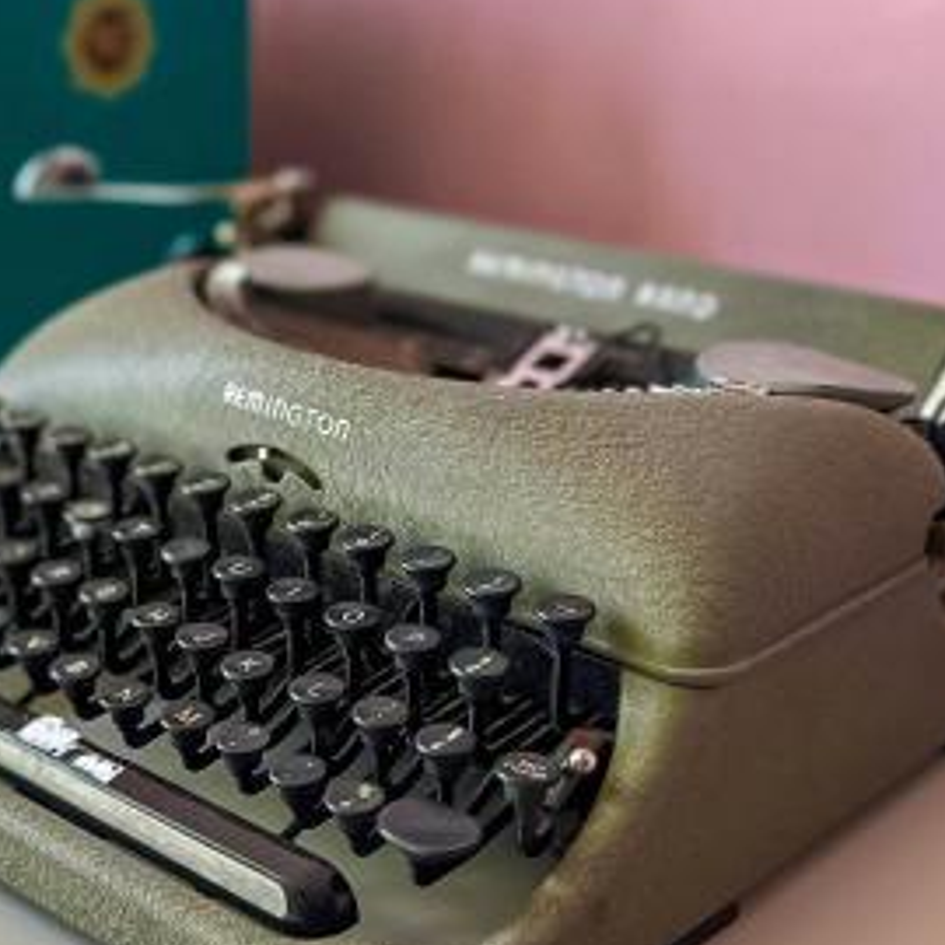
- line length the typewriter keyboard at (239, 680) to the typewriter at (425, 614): 5 cm
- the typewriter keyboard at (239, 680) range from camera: 71 cm
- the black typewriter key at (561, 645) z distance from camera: 69 cm
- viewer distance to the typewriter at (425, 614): 71 cm
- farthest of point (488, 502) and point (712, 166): point (712, 166)
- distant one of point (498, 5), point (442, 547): point (498, 5)
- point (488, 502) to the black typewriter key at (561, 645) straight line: 5 cm
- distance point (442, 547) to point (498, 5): 40 cm
